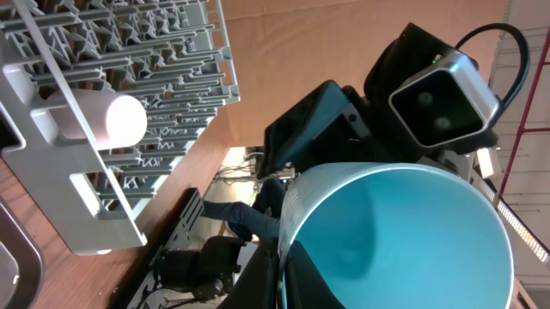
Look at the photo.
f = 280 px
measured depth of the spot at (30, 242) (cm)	28.2
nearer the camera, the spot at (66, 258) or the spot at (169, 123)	spot at (66, 258)
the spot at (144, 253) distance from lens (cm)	48.3
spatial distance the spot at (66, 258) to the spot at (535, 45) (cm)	355.8
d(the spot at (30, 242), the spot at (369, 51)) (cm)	82.4
